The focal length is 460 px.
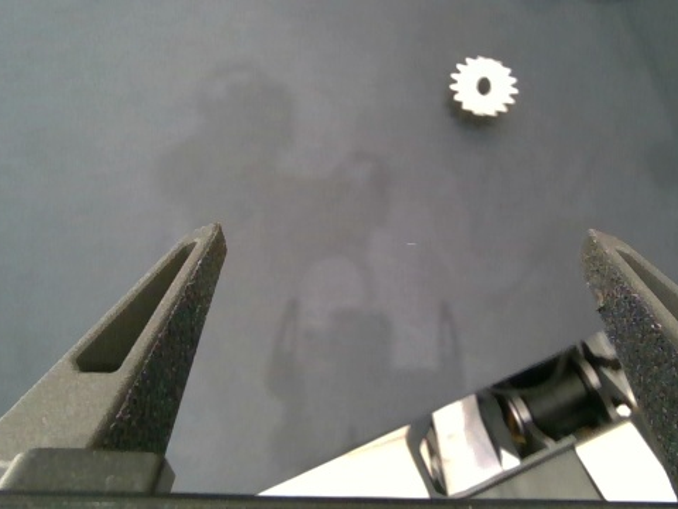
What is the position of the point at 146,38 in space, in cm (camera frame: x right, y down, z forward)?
(-14.1, -15.8, 34.3)

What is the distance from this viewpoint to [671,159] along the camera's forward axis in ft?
1.106

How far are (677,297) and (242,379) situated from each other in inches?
10.95

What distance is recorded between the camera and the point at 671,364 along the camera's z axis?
0.270 feet

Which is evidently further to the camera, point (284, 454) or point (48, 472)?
point (284, 454)

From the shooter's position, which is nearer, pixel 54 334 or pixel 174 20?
pixel 54 334

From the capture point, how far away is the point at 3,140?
0.334m

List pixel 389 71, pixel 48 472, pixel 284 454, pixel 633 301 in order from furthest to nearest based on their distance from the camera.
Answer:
pixel 389 71 → pixel 284 454 → pixel 633 301 → pixel 48 472

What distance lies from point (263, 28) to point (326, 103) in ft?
0.245

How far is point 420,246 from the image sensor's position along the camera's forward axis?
33.0 cm

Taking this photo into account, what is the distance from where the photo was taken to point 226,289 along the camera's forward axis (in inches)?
12.88

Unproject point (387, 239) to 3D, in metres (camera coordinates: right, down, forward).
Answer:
(0.036, -0.011, 0.331)

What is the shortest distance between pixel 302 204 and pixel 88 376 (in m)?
0.263

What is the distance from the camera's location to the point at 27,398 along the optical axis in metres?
0.073

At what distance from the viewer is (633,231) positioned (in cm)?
33.2

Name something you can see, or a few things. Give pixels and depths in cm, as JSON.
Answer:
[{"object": "smaller gear", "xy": [483, 86], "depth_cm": 32.3}]

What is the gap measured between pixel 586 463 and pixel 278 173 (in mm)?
331

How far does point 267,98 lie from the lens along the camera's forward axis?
34.0cm
